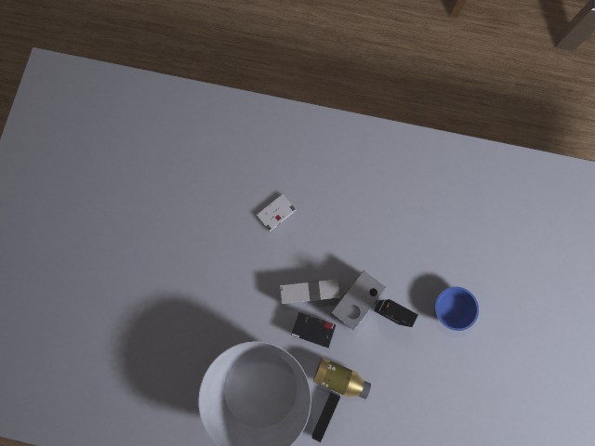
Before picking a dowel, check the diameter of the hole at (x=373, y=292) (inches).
0.6
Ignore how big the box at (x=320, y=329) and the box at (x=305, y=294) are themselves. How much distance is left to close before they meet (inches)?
0.7
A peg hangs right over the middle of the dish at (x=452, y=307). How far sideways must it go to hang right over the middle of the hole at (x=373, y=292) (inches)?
6.3
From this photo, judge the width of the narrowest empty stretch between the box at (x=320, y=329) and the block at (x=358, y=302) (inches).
0.5
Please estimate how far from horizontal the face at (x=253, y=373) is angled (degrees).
0
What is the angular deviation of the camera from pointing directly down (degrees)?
10
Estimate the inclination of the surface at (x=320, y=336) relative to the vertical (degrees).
90
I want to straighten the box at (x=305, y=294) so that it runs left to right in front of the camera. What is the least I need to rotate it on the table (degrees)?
6
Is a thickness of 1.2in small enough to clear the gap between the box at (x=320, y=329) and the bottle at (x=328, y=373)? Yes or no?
No
